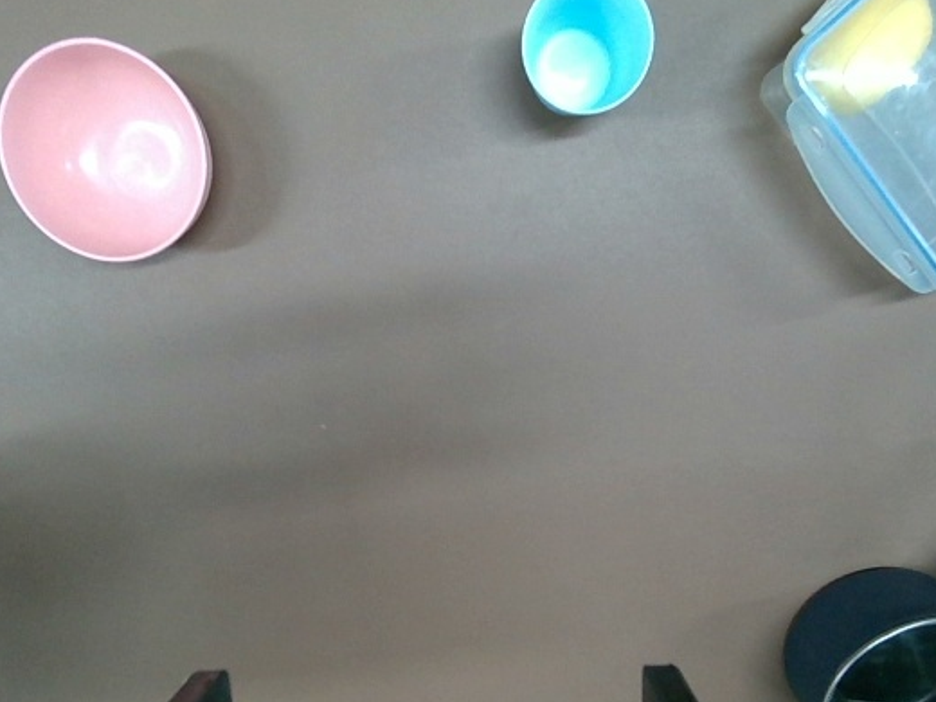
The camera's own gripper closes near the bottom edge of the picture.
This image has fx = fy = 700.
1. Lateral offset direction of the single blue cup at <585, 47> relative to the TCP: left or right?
Right
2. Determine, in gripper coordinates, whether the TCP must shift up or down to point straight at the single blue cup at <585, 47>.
Up
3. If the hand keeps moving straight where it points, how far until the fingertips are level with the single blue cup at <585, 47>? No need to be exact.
34 cm
